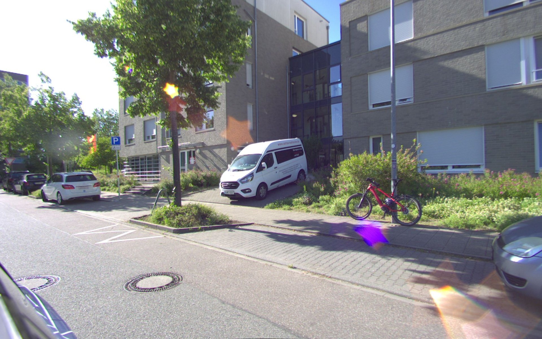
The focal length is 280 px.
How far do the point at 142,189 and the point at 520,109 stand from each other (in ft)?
63.1

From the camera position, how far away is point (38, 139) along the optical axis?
16.0 meters

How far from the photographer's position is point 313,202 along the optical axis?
34.5ft

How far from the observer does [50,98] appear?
1767 cm

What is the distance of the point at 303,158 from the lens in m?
14.6

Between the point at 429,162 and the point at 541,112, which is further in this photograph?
the point at 429,162

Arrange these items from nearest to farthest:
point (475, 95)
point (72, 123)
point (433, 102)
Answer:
point (475, 95) → point (433, 102) → point (72, 123)

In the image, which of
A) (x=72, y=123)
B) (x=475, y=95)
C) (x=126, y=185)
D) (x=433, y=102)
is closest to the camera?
(x=475, y=95)

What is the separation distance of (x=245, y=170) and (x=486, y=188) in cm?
837

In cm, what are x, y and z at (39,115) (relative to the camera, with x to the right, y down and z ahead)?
(-1303, -297, 1612)

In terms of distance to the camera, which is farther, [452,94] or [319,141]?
[319,141]

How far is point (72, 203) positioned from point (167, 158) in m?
8.58

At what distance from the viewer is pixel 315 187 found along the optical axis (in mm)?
11034

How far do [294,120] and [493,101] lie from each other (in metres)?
17.0

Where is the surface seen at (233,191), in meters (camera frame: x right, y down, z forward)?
(-1.35, 0.92, 11.42)

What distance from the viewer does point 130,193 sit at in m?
17.8

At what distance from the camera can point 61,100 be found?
17061mm

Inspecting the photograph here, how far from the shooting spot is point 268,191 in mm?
12212

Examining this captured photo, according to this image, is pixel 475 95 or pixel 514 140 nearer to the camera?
pixel 514 140

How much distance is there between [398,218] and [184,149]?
673 inches

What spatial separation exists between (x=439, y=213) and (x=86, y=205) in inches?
564

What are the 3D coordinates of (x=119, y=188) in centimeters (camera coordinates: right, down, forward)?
(-1007, 133, 1925)

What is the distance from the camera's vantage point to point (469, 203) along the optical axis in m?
8.34
